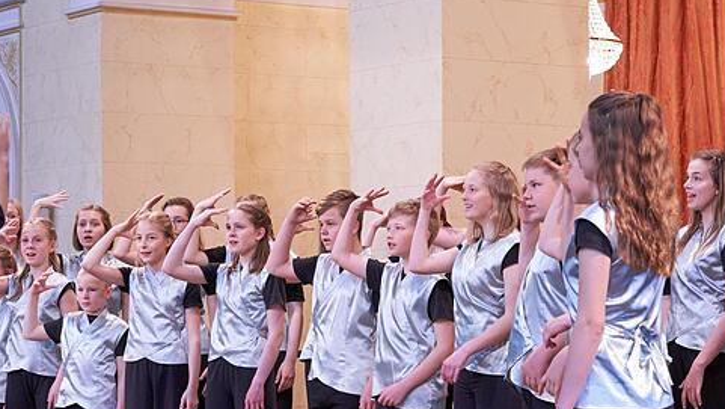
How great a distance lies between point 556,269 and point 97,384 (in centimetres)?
341

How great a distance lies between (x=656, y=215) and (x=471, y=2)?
4.06m

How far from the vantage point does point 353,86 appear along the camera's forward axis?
884cm

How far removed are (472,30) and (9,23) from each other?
4.61 meters

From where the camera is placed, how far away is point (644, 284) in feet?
15.1

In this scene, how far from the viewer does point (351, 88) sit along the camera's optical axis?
29.1 feet

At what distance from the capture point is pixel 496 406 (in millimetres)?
6581

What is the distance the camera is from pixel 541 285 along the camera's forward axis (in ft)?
18.6

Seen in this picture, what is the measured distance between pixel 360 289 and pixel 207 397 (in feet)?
3.08

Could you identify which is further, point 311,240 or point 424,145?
point 311,240

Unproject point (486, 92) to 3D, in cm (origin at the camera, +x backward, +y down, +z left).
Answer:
(-848, -51, -57)

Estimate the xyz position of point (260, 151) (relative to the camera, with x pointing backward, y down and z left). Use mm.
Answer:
(-12008, -342, 664)

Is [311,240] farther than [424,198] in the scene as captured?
Yes

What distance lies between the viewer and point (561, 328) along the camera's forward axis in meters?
5.00

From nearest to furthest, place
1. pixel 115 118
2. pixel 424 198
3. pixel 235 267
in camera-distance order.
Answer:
pixel 424 198, pixel 235 267, pixel 115 118

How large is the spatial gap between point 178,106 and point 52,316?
2586 millimetres

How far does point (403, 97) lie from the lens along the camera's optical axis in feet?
28.1

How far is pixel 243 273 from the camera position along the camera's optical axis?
26.1 ft

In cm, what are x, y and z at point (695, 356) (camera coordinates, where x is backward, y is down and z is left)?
(-656, 54, -118)

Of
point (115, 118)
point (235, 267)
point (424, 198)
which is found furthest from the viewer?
point (115, 118)

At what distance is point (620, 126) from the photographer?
179 inches

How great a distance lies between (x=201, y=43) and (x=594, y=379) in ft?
23.1
